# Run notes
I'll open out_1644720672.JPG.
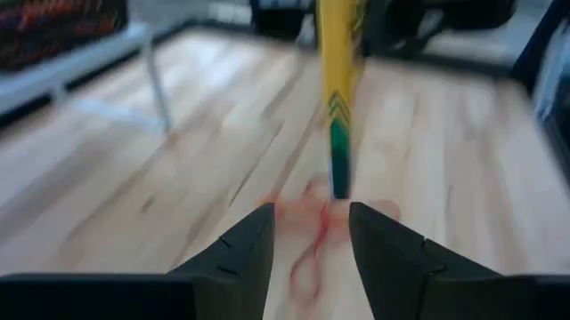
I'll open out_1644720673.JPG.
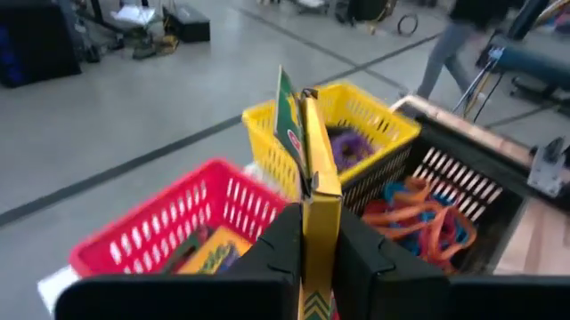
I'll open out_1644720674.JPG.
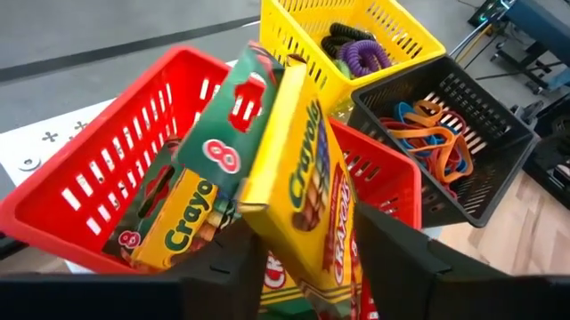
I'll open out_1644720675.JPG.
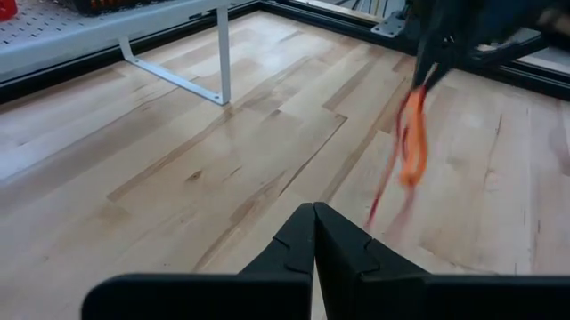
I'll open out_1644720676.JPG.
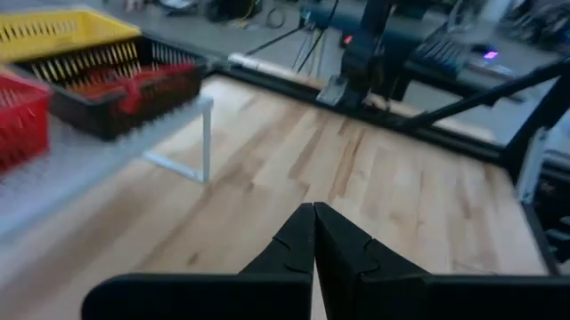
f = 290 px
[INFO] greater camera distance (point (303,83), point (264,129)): Point (303,83)
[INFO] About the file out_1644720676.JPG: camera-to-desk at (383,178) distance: 527mm
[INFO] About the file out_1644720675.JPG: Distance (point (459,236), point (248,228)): 197mm
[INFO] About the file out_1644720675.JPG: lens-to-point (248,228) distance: 258mm
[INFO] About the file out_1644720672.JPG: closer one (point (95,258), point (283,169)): Point (95,258)
